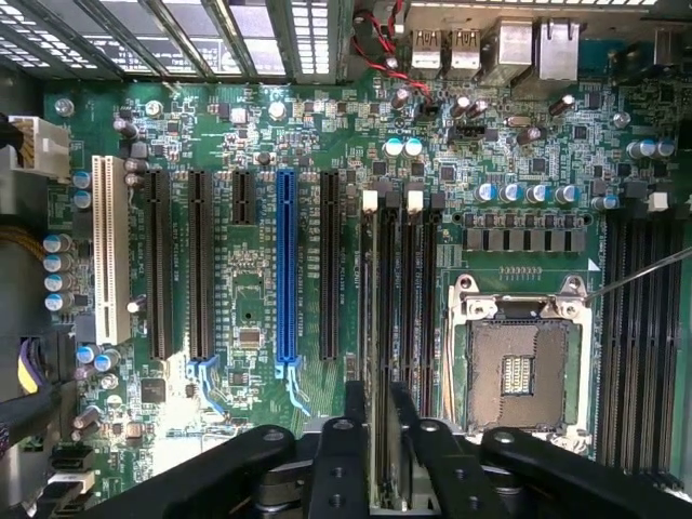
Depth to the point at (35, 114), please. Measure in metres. Maybe 0.197 m.
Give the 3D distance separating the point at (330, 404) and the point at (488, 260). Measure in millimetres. Somewhere around 107 mm.
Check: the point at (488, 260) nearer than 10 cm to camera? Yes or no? No
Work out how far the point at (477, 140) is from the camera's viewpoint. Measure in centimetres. 20.7 cm or so.
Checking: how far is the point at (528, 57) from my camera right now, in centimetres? The camera is 17.9 cm from the point at (528, 57).
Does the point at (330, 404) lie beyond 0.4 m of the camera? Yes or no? No
